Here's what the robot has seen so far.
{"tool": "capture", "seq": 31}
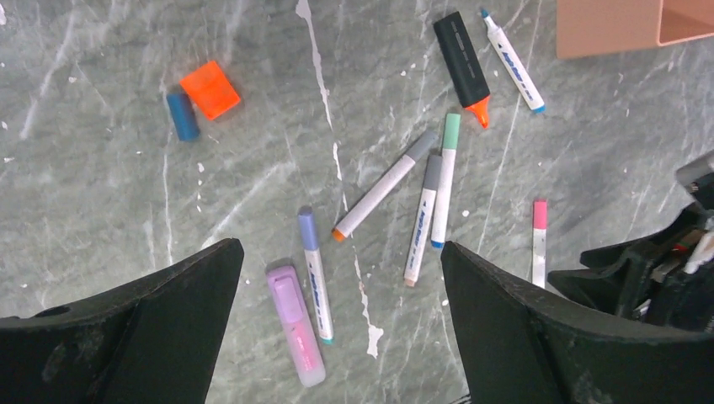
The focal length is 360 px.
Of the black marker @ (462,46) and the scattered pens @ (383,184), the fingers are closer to the scattered pens.
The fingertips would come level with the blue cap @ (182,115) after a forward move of 11 cm.
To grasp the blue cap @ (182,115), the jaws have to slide left.
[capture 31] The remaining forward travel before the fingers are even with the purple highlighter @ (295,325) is 3 cm.
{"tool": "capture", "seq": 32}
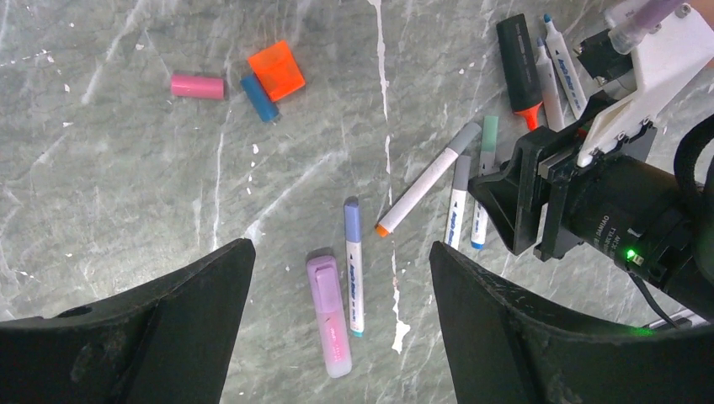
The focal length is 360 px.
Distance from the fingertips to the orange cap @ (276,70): 14 cm.
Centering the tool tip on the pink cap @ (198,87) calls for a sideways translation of 9 cm left.
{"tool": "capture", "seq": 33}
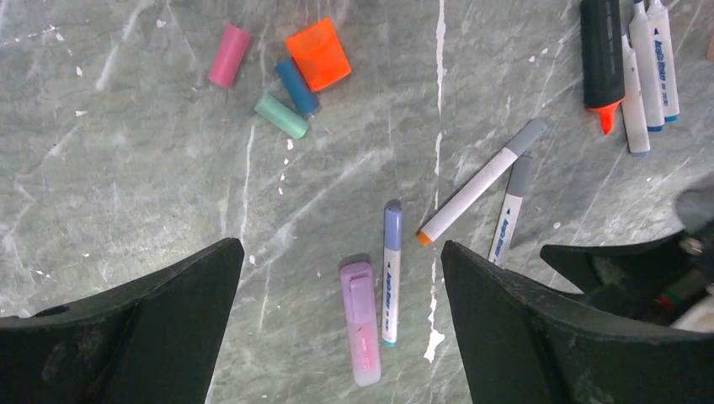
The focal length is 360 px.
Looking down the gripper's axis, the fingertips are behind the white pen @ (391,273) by 5 cm.
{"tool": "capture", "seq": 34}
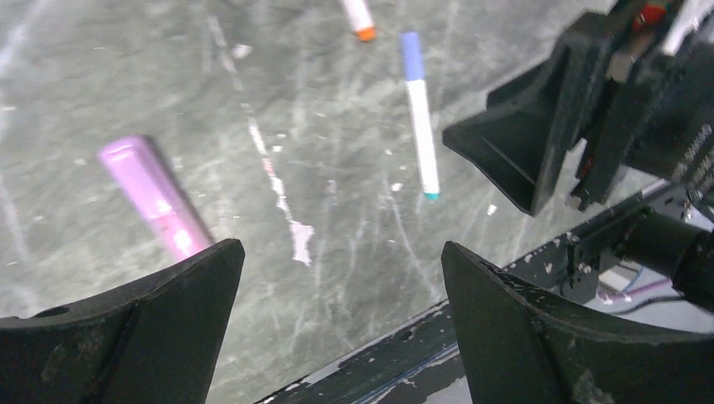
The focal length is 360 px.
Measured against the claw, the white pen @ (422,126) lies right.
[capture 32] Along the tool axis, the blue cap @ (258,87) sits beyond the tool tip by 12 cm.
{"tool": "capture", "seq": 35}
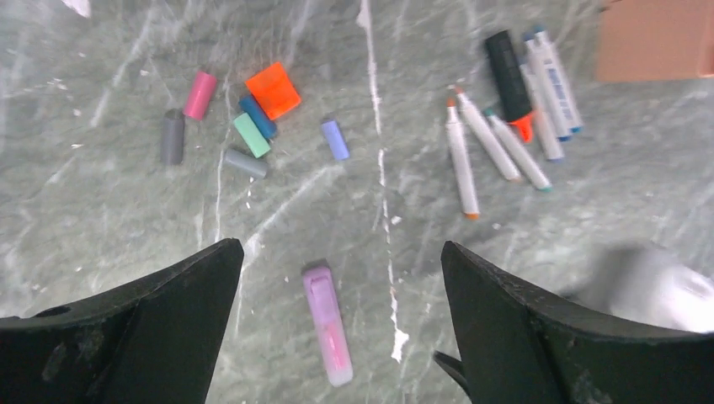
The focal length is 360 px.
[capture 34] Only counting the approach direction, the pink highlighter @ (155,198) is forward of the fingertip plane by 5 cm.
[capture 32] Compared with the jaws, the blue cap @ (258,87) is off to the left.
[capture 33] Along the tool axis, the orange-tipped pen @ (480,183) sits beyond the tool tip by 10 cm.
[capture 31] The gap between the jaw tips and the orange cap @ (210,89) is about 16 cm.
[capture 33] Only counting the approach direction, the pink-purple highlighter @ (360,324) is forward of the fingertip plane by 2 cm.
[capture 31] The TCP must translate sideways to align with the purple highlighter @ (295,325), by 4 cm left.
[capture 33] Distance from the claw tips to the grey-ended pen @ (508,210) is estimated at 18 cm.
